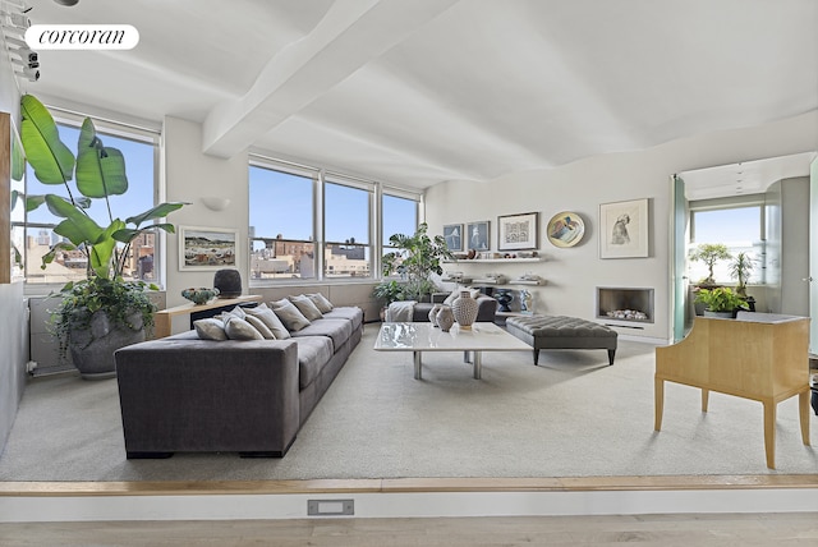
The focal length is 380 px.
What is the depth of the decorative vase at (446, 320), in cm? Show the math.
Endpoints: (445, 305), (445, 332)
Actual size ≈ 27.1 cm
Size in the image = 332 - 305 = 27 px
Depth = focal length × actual size / size in the image = 380 × 27.1 / 27 = 381.4 cm
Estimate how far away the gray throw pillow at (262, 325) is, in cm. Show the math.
Endpoints: (246, 313), (273, 339)
Actual size ≈ 26.6 cm
Size in the image = √((273 - 246)² + (339 - 313)²) = 37 px
Depth = focal length × actual size / size in the image = 380 × 26.6 / 37 = 273.2 cm
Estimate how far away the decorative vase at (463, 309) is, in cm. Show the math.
Endpoints: (465, 289), (465, 329)
Actual size ≈ 41.0 cm
Size in the image = 329 - 289 = 40 px
Depth = focal length × actual size / size in the image = 380 × 41.0 / 40 = 389.5 cm
